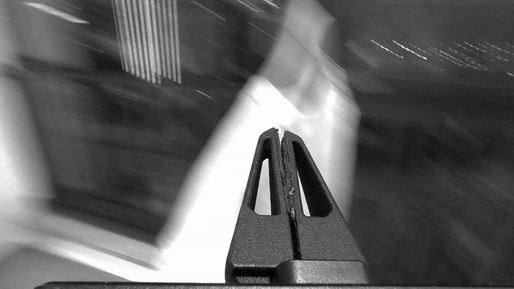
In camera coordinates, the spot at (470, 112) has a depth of 0.702 m.
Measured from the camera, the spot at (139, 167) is 1.122 m away.
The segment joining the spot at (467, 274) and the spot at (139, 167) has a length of 1.302 m.
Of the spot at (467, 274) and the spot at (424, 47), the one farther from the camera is the spot at (467, 274).
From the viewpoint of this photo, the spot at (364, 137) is 0.808 m away.
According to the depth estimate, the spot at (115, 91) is 1.001 m from the camera.
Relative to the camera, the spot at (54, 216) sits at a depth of 1.385 m.
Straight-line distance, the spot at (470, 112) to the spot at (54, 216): 1.879 m.
